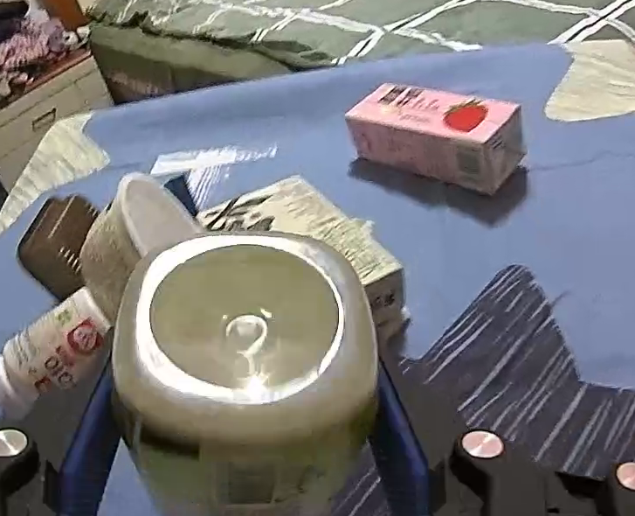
The spot at <397, 240> or the spot at <254, 377>: which one is nearer the camera? Answer in a sentence. The spot at <254, 377> is closest.
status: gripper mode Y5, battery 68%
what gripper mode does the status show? mode Y5
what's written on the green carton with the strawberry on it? the carton with the strawberry is actually pink, not green, and its writing is too blurry to read.
Distance of the spot located at <244, 380> from the lens in cm? Tell me briefly. Roughly 9.0 cm from the viewpoint.
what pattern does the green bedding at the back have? it has white lines crossing over the green.
Give me the range from the camera to the spot at <242, 438>. Measure in cm. Answer in a sentence. I'd estimate 8.5 cm.
How distant is the spot located at <244, 380> from the spot at <452, 453> in cm? Tell me briefly. Roughly 3.7 cm.
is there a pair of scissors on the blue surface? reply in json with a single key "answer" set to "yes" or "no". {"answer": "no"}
